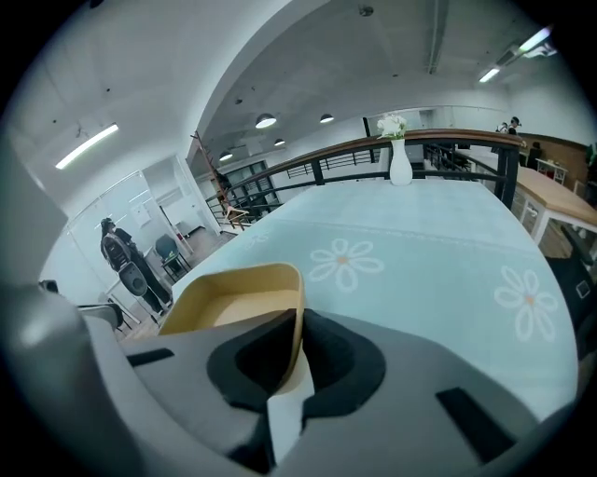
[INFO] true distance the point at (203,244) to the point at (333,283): 402.2 centimeters
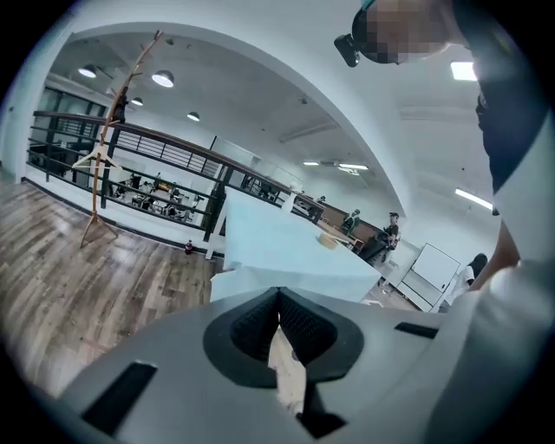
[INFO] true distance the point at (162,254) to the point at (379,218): 573.7 centimeters
